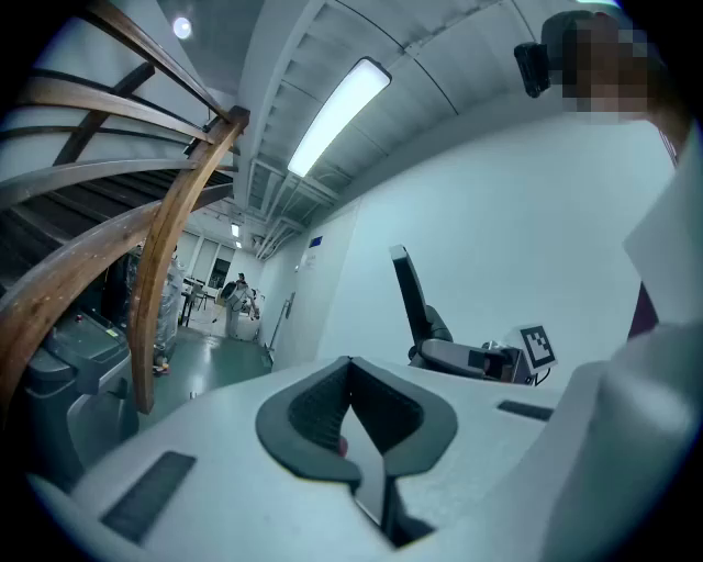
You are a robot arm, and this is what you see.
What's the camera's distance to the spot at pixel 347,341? From the lens, the spot at pixel 347,341 is about 1.017 m away.
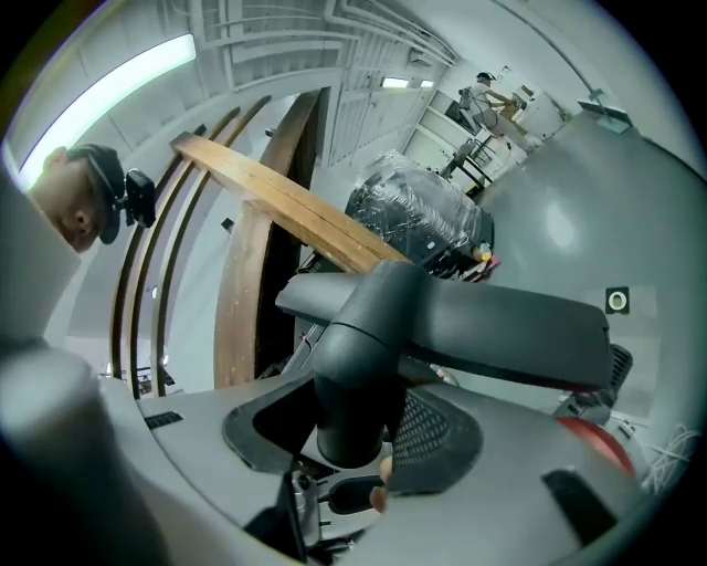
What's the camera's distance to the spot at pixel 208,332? From the lens, the spot at pixel 208,332 is about 1.630 m away.
